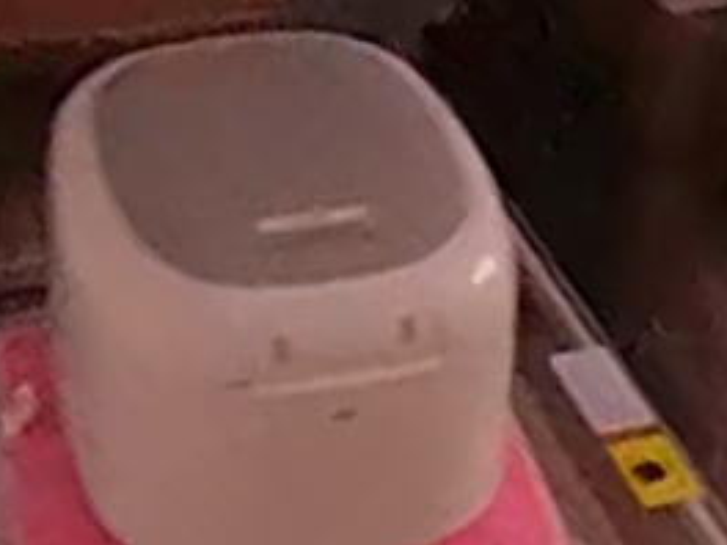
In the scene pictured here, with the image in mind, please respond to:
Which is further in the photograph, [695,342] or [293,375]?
[695,342]

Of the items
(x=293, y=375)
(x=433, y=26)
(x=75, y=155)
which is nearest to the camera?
(x=293, y=375)

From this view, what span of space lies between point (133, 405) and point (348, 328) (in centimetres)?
14.2

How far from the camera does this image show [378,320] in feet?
2.96

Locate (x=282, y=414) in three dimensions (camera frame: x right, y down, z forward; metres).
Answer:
(-0.040, 0.070, 0.925)

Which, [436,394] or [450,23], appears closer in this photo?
[436,394]

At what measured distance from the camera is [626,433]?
1.19 metres

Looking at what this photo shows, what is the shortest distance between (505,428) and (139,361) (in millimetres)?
194

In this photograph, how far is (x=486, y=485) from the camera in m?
1.01

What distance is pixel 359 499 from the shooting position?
0.98 meters

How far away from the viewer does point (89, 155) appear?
3.281 feet

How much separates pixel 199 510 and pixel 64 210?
0.18 m

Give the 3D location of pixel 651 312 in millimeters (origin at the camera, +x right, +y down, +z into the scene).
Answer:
(291, 40, 1909)

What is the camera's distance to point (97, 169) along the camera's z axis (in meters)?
1.01

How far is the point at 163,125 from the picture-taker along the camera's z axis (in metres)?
1.00

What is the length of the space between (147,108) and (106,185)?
5.5cm

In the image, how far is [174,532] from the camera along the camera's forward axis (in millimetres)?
999

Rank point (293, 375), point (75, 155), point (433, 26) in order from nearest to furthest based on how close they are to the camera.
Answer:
point (293, 375) < point (75, 155) < point (433, 26)

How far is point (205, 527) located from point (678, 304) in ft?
3.35

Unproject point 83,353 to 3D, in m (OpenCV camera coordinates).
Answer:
(-0.150, 0.044, 1.012)

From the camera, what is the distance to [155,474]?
3.243 ft

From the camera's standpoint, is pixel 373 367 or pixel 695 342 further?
pixel 695 342

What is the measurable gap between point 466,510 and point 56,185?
0.921ft
